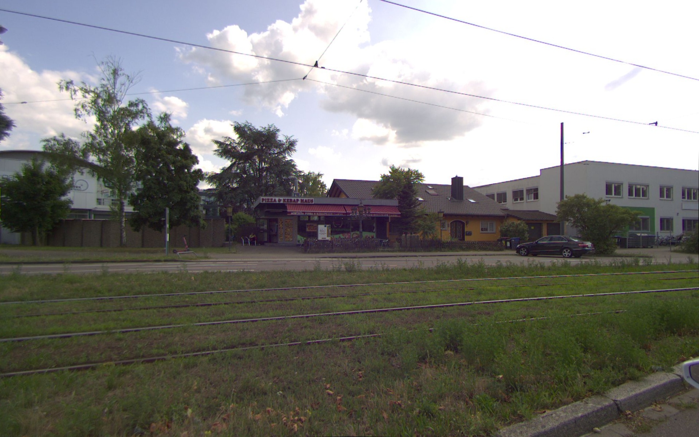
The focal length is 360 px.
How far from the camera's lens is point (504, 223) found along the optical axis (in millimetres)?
33344

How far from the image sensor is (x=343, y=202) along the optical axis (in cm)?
3030

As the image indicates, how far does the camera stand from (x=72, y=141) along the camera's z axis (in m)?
25.2

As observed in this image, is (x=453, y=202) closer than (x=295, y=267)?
No

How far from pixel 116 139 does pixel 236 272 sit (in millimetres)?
21581

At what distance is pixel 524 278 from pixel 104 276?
463 inches

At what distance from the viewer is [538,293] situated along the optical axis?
837cm

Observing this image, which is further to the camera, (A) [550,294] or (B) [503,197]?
(B) [503,197]

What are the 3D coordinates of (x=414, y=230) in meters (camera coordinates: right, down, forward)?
(5.22, 0.77, 29.89)

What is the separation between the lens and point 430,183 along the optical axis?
45825 millimetres

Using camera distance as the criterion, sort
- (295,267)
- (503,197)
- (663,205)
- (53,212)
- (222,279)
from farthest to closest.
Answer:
1. (503,197)
2. (663,205)
3. (53,212)
4. (295,267)
5. (222,279)

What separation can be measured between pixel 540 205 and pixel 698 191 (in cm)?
2123

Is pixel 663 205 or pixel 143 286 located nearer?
pixel 143 286

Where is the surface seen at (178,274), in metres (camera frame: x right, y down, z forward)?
(-4.83, 1.43, 9.94)

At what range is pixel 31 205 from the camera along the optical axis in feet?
97.6

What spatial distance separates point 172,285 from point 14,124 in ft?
155

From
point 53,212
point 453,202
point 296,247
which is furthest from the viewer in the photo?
point 453,202

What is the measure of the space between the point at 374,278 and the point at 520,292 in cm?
394

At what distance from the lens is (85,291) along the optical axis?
26.4 ft

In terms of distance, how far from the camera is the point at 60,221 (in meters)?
31.8

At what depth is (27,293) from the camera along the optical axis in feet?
25.2

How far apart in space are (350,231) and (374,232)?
7.31 feet

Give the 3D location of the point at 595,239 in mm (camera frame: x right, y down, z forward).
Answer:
(18953, 1333, 27942)
